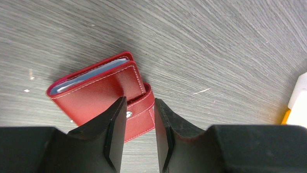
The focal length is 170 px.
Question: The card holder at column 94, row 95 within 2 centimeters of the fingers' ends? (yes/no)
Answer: No.

